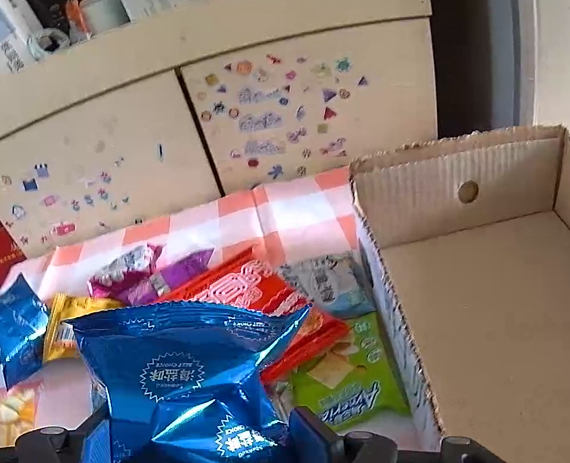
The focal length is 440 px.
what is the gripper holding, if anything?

it looks like it's holding a shiny blue snack bag with white print on it.

Which is nearer in depth, pixel (327, 66) or pixel (424, 186)?

pixel (424, 186)

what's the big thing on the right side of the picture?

it's an open, empty cardboard box.

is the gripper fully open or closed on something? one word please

closed

Which sits in front relative to the camera, the crumpled blue foil bag at (189, 397) or the open cardboard box at (516, 320)?

the crumpled blue foil bag

